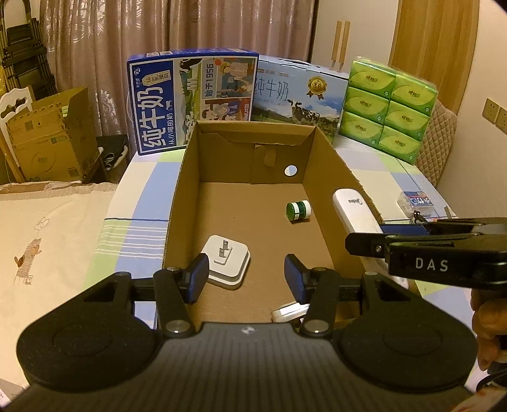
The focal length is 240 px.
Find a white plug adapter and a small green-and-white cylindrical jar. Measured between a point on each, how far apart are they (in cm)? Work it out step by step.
White plug adapter: pixel (227, 264), depth ~ 28.6 cm
Small green-and-white cylindrical jar: pixel (298, 209), depth ~ 37.6 cm
Difference across the image ~ 12.4 cm
Depth difference = 37.6 - 28.6 = 9.0 cm
Distance = sqrt(difference across the image**2 + depth difference**2) = sqrt(12.4**2 + 9.0**2) = 15.3 cm
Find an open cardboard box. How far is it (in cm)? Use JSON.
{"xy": [253, 202], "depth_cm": 41.9}
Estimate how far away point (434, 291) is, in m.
0.285
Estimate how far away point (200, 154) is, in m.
0.410
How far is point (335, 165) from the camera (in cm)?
32.6
